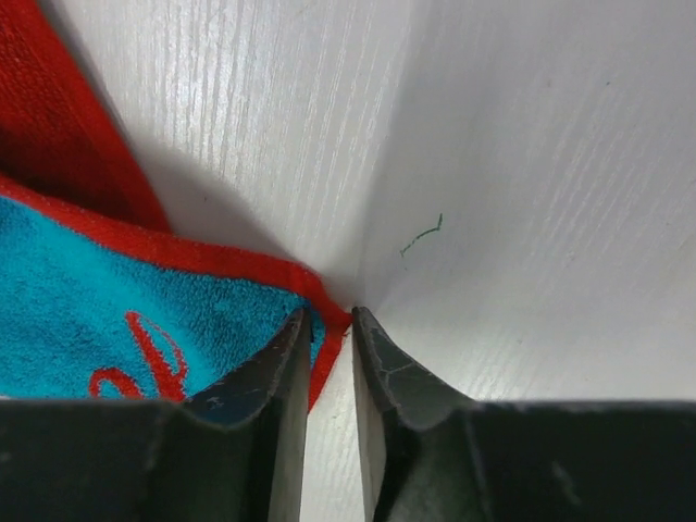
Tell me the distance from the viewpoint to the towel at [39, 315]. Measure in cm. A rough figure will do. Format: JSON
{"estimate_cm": 15}
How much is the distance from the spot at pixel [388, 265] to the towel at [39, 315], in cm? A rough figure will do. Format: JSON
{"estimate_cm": 11}
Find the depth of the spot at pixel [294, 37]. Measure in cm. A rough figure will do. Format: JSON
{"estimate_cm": 11}
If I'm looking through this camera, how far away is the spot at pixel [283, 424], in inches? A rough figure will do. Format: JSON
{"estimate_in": 3}
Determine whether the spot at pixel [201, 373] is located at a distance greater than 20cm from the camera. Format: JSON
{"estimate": false}
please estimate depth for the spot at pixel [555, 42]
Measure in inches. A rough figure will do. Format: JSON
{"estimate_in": 4}
